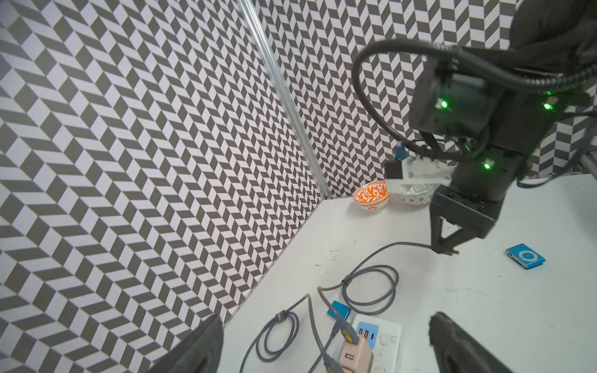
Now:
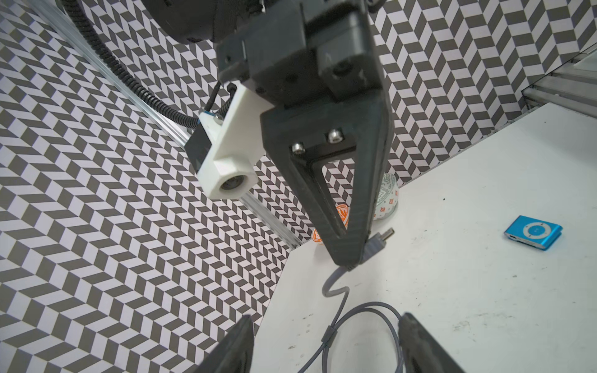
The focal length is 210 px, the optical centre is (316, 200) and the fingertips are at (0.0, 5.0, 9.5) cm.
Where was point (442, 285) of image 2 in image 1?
[448, 266]
